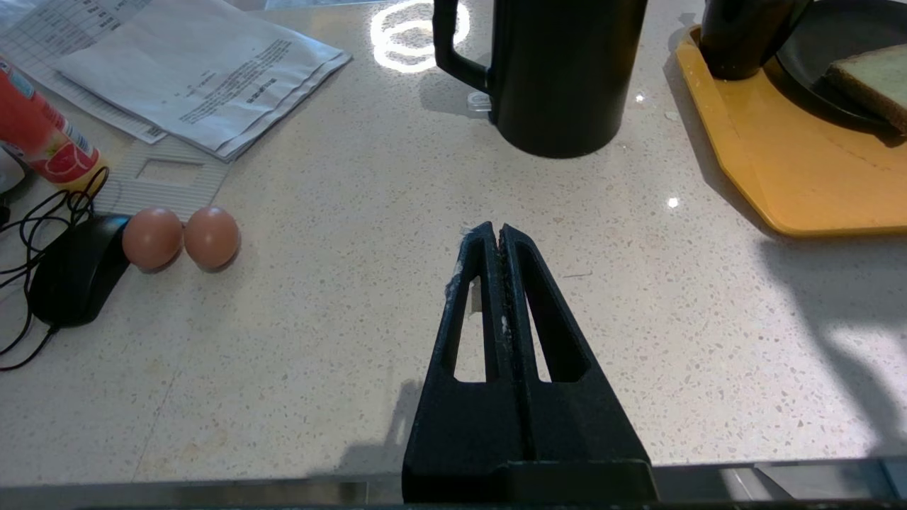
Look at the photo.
| depth at the pale green bread located at x=867, y=75 | 17 in. |
| distance camera to the black mouse located at x=83, y=264 | 16 in. |
